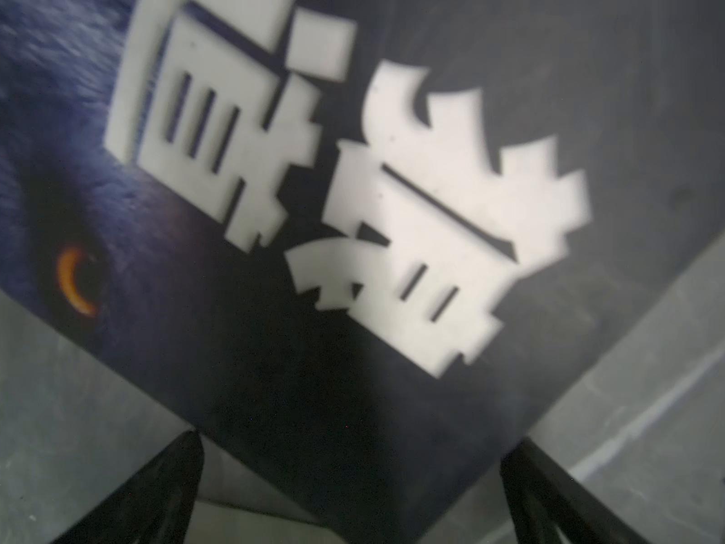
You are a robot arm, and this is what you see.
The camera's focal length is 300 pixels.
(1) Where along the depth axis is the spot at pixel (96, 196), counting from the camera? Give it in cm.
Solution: 6.9 cm
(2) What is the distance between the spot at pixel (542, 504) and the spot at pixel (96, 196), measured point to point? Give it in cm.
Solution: 12.6 cm
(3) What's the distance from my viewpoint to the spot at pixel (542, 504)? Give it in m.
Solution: 0.075 m
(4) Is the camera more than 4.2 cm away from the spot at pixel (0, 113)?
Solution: Yes
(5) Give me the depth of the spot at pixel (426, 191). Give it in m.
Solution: 0.061 m
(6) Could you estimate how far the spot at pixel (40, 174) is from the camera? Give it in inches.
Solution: 2.7 in
